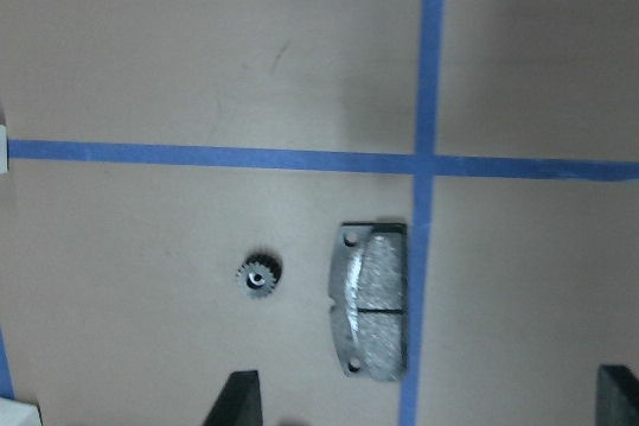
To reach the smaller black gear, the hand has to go left.
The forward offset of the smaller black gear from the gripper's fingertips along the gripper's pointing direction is 5.0 inches.
